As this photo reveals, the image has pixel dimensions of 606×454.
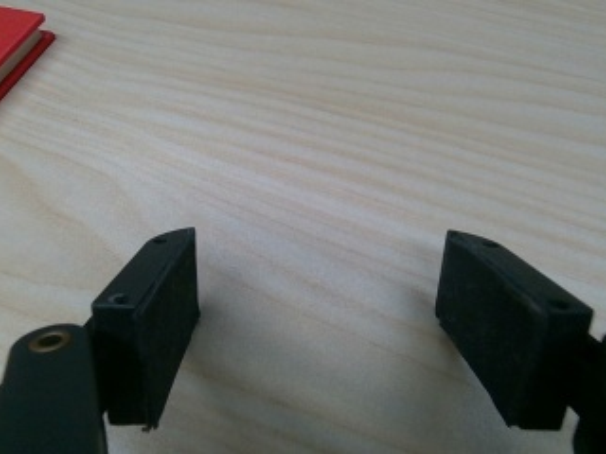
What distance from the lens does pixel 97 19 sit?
16.6 cm

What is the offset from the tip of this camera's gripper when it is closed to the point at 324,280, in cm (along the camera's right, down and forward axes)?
(0.4, 0.8, -0.2)

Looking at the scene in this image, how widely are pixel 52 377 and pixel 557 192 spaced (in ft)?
0.456

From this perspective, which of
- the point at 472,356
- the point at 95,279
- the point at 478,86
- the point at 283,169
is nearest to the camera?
the point at 472,356

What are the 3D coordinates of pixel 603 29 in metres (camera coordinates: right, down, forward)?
(0.122, -0.081, 0.175)

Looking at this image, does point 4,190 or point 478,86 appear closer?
point 4,190

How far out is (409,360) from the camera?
0.331 feet

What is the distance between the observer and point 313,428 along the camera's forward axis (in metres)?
0.092

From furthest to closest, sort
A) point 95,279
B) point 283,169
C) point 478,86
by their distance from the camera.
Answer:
point 478,86 → point 283,169 → point 95,279

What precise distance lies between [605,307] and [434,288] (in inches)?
1.71

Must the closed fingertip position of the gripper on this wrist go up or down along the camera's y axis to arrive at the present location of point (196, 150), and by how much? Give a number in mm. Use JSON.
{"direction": "up", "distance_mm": 31}

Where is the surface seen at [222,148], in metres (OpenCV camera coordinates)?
(-0.026, -0.026, 0.133)

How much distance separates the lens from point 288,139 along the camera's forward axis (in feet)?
0.448

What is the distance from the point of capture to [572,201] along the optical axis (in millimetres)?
128

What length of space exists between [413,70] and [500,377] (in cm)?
11.9

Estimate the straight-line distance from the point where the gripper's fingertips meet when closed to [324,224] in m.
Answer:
0.011

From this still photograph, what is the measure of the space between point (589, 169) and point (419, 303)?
0.251ft

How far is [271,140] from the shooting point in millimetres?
136

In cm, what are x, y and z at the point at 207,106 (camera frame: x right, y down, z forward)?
(-3.4, -4.2, 14.3)

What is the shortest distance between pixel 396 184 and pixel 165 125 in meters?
0.079

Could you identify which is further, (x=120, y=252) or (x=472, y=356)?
(x=120, y=252)

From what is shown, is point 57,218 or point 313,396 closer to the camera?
point 313,396

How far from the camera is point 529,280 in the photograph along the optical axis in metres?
0.073

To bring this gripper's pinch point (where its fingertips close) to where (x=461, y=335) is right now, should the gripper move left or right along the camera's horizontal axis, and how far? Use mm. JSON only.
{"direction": "right", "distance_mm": 31}

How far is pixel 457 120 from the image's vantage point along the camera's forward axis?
0.145 metres

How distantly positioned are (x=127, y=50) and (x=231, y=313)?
11.7cm

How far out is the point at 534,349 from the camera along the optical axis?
0.218ft
